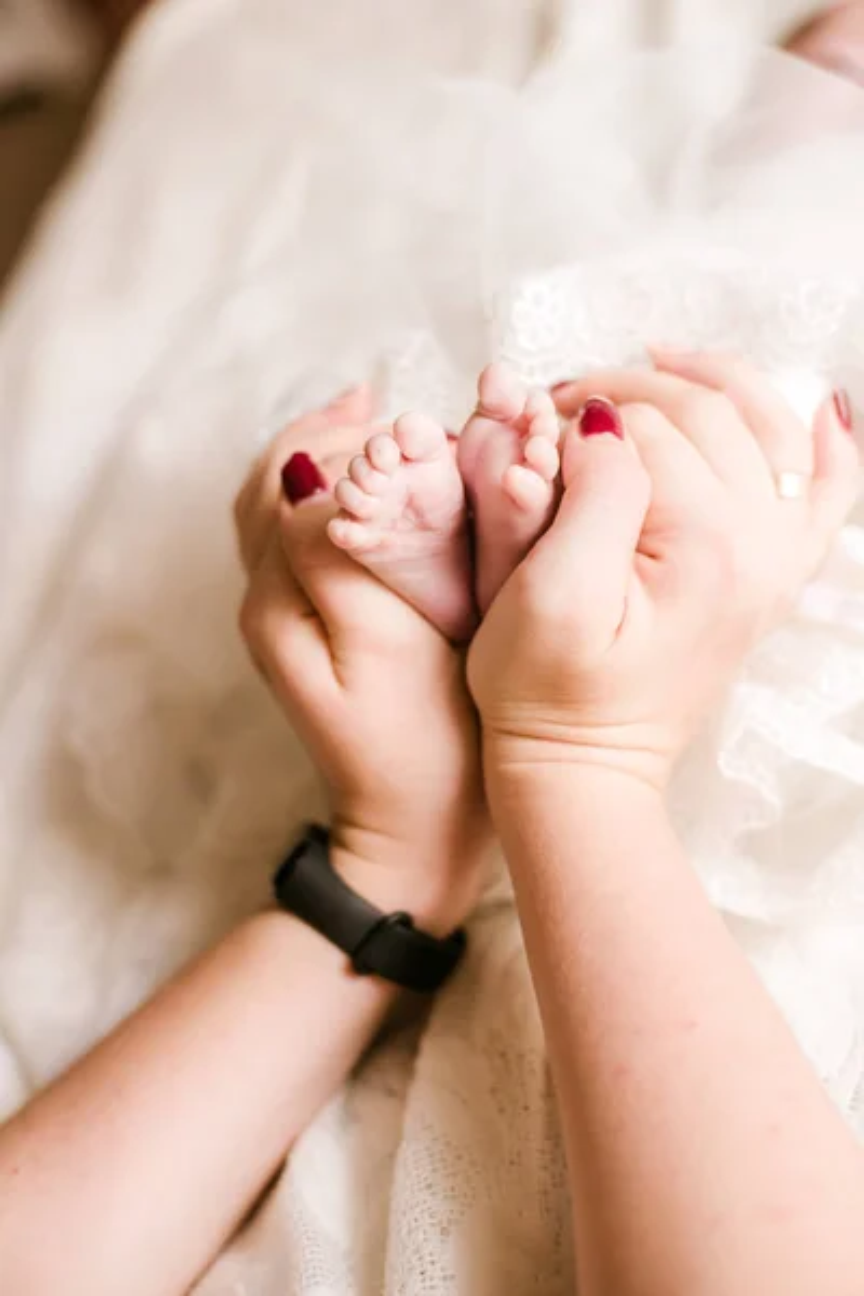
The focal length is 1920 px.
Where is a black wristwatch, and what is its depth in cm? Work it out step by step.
Pixel: (361, 921)
Edge pixels: (284, 865), (443, 981)
Size in pixels = √((443 − 284)² + (981 − 865)²) = 197 px
True size ≈ 5.6 cm
Depth = focal length × true size ÷ size in pixels = 1920 × 5.6 ÷ 197 = 54.6 cm
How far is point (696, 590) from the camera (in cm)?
50.8
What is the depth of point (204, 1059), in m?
0.522
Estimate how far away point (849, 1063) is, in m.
0.489
